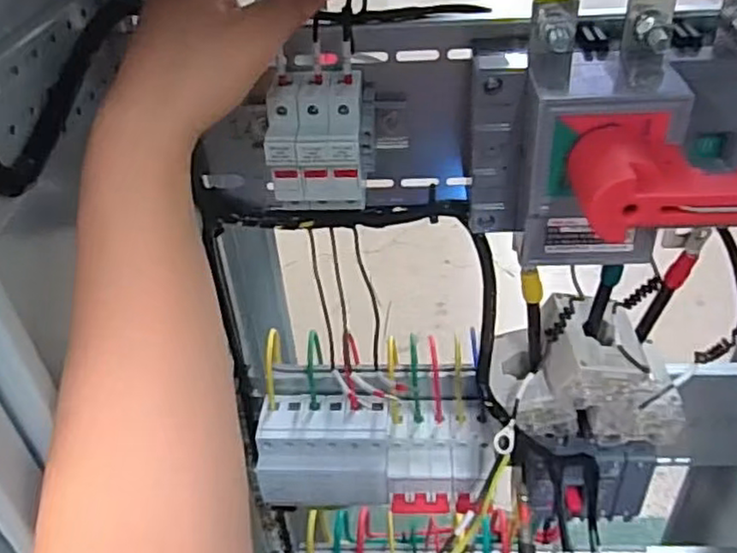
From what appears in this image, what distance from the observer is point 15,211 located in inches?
11.92

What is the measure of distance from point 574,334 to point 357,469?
8.22 inches

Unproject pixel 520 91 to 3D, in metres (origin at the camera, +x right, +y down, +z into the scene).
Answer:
(0.084, -0.102, 0.358)

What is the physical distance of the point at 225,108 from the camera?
306mm

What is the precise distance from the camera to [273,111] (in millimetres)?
375

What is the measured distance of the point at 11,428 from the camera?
286mm

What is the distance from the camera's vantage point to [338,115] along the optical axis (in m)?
0.373

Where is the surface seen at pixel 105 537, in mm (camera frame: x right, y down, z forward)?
(-106, 105, 276)

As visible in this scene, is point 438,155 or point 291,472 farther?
point 291,472

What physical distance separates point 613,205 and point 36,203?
0.271m

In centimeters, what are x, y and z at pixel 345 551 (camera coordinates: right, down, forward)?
(-2.5, 30.2, 75.1)

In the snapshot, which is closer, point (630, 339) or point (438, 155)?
point (438, 155)

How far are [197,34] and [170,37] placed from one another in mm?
12

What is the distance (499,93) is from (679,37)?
10.3 centimetres

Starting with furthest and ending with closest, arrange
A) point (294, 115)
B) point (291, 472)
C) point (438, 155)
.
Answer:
point (291, 472) → point (438, 155) → point (294, 115)

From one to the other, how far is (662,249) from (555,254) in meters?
0.112

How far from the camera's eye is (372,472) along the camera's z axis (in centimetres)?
54.8

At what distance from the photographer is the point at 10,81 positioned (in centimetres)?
30.0

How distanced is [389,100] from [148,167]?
0.579 feet

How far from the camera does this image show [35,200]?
1.035 ft

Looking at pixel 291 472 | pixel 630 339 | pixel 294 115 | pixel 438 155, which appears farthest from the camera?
pixel 291 472

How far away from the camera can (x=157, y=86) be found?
28.2cm

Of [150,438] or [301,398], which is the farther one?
[301,398]
